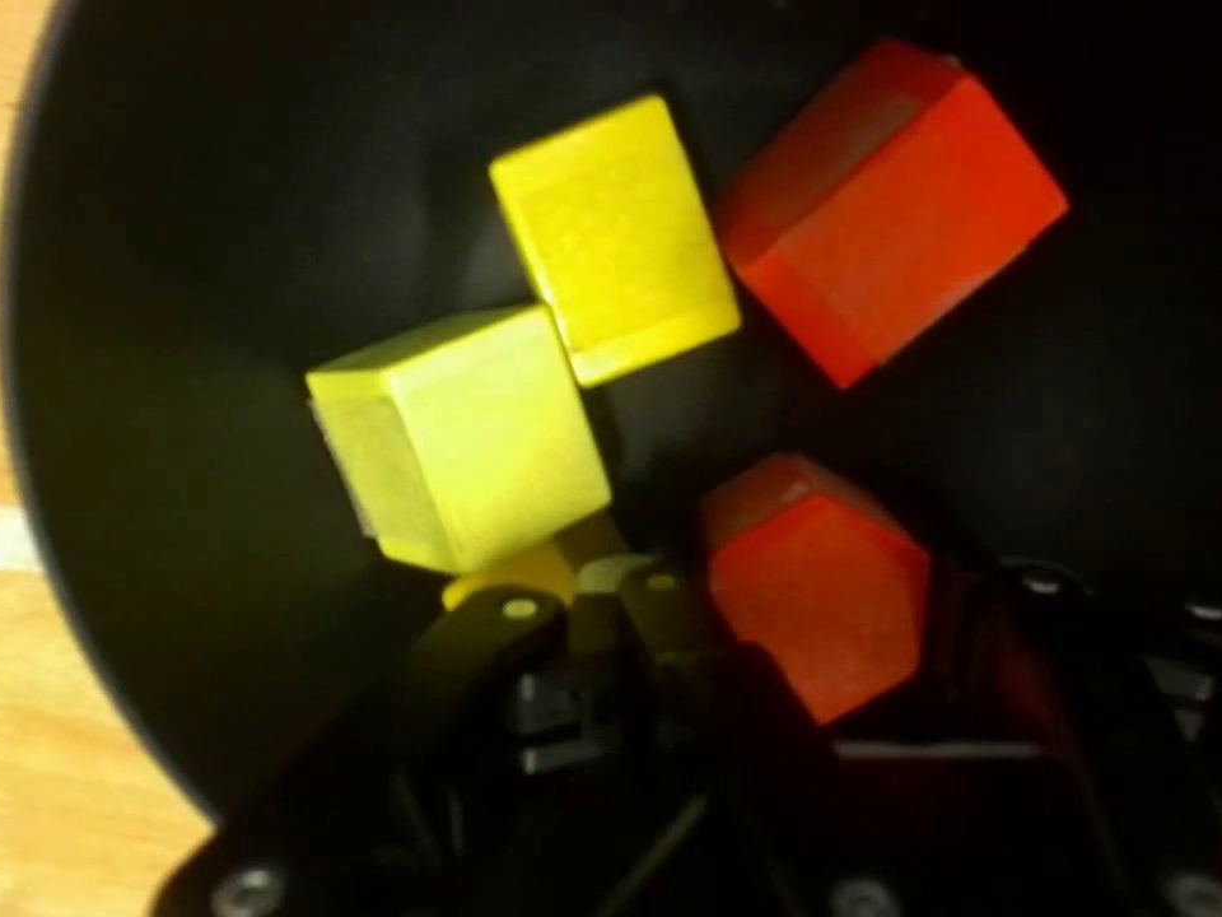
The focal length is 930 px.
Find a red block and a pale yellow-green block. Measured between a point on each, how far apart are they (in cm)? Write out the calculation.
Red block: pixel (898, 195), depth ~ 13.5 cm
Pale yellow-green block: pixel (451, 412), depth ~ 14.2 cm
Difference in the image plane ~ 7.3 cm
Depth difference = 14.2 - 13.5 = 0.7 cm
Distance = sqrt(difference in the image plane**2 + depth difference**2) = sqrt(7.3**2 + 0.7**2) = 7.3 cm
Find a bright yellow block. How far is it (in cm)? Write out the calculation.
Position in the image: (598, 189)
Edge pixels: (572, 128), (665, 358)
Size in pixels = sqrt((665 - 572)**2 + (358 - 128)**2) = 248 px
Real size ~ 3.9 cm
Depth = focal length * real size / size in pixels = 930 * 3.9 / 248 = 14.6 cm
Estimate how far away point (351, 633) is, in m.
0.161
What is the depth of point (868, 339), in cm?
14.4
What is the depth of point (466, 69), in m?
0.154
